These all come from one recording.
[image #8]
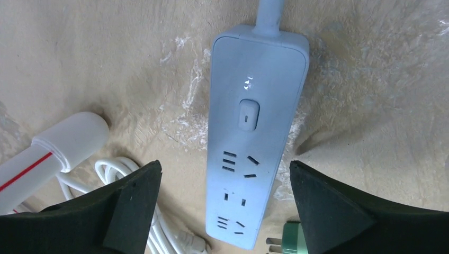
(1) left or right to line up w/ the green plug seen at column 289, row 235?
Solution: Right.
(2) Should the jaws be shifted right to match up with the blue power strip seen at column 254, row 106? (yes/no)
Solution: Yes.
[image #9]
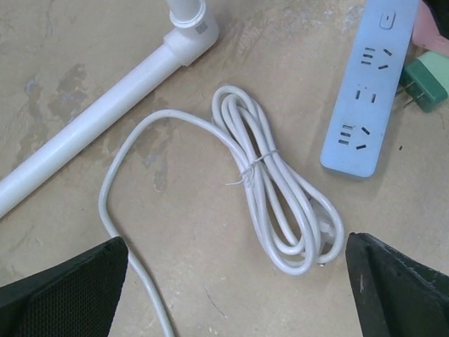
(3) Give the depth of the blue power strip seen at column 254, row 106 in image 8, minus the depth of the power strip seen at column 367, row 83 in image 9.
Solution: -18.3cm.
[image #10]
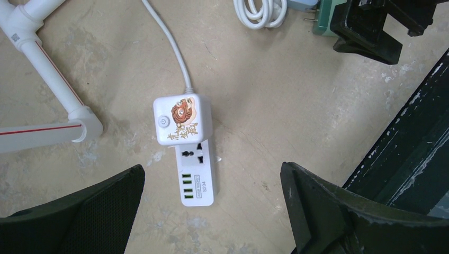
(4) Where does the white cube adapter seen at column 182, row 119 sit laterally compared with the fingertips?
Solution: 4.3cm to the left.
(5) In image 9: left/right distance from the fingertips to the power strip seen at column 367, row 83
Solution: 9.5cm to the right.
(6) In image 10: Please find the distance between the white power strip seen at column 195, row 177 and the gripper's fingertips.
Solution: 18.6cm.
